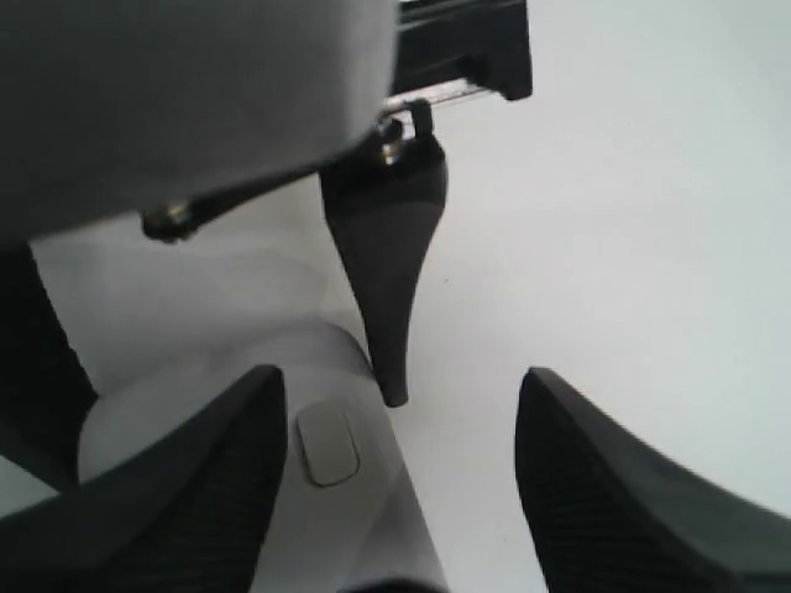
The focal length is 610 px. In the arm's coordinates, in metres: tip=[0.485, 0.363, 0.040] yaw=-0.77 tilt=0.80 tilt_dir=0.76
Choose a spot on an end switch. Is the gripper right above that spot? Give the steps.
End switch: at (328, 446)
Going straight down, the gripper lands at: (394, 461)
Error right in the picture ≈ -0.016 m
Error up in the picture ≈ 0.003 m
Picture right, in the arm's axes = (cos(yaw), sin(yaw)) = (cos(-0.77), sin(-0.77)) = (0.718, -0.696)
Picture up, in the arm's axes = (-sin(yaw), cos(yaw)) = (0.696, 0.718)
Move = error right × picture right + error up × picture up = -0.016 × (0.718, -0.696) + 0.003 × (0.696, 0.718) = (-0.009, 0.013) m
Goal = tip + move = (0.485, 0.363) + (-0.009, 0.013) = (0.476, 0.376) m
Length of the move = √((-0.009)² + 0.013²) = 0.016 m
Lined up (within 0.02 m)? 0.016 < 0.02, so yes
